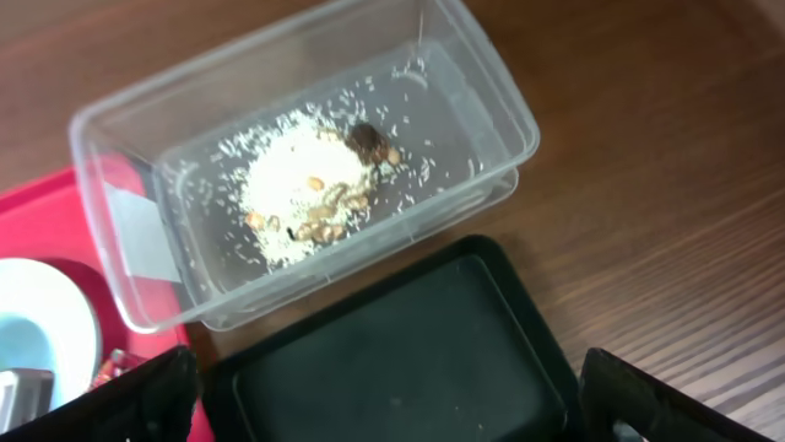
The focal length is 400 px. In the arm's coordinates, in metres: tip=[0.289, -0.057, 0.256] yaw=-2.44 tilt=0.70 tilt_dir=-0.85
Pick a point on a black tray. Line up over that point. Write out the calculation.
Black tray: pixel (426, 361)
Spot straight below the gripper: (395, 340)
Offset right in the image ≈ 0.027 m
Offset up in the image ≈ -0.018 m
Image right, in the arm's axes = (cos(yaw), sin(yaw)) = (cos(-2.44), sin(-2.44)) = (-0.764, -0.645)
Image up, in the arm's axes = (-sin(yaw), cos(yaw)) = (0.645, -0.764)
Move = offset right * image right + offset up * image up = 0.027 * (-0.764, -0.645) + (-0.018) * (0.645, -0.764) = (-0.032, -0.004) m
New position = tip + move = (0.289, -0.057) + (-0.032, -0.004) = (0.257, -0.061) m
Distance to move = sqrt((-0.032)^2 + (-0.004)^2) = 0.032 m
Lined up to begin with (within 0.02 m)? 0.032 >= 0.02, so no
